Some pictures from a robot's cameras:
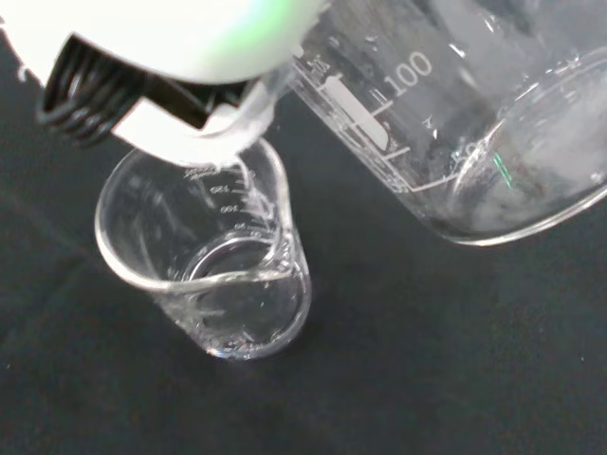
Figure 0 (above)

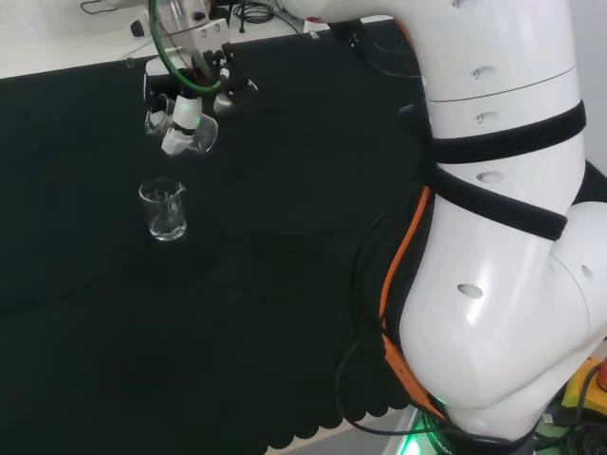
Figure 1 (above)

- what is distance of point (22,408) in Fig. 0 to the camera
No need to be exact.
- Point (22,408) in Fig. 0 is at a depth of 27 cm.
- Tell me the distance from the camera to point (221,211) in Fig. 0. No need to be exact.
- The photo places point (221,211) in Fig. 0 at a depth of 27 cm.
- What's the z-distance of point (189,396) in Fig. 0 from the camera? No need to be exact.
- From where the picture was taken, point (189,396) in Fig. 0 is about 27 cm away.
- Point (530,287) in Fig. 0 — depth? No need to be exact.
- By my estimate, point (530,287) in Fig. 0 is 28 cm from the camera.
